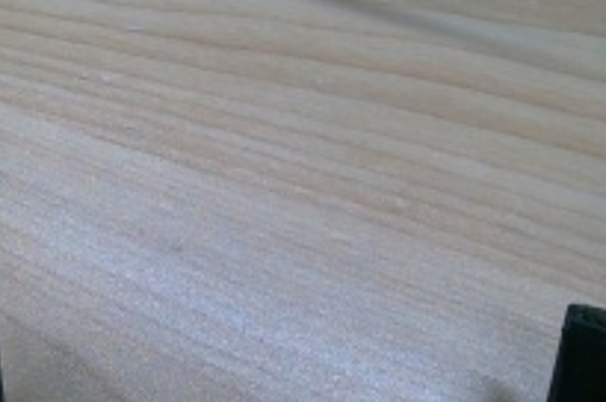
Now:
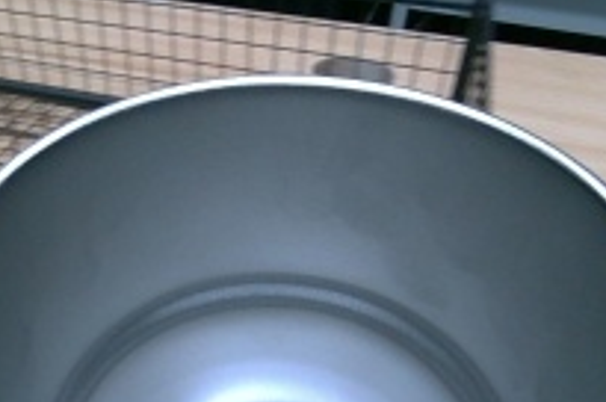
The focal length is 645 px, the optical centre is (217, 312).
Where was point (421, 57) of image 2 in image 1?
out of view
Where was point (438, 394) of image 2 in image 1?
out of view
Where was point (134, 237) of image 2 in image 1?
out of view
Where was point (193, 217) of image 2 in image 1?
out of view
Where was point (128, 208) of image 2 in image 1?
out of view
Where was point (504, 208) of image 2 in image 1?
out of view
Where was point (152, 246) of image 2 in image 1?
out of view
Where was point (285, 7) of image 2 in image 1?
out of view
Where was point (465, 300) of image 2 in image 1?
out of view
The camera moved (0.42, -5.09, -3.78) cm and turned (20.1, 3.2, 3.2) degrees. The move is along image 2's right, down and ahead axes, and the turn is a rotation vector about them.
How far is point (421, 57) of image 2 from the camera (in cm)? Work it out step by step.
Same point in image 1: out of view, so can't triangulate
Depth by eye ≈ 41.0 cm
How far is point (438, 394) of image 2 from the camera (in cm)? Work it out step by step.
Same point in image 1: out of view, so can't triangulate
Depth by eye ≈ 10.3 cm
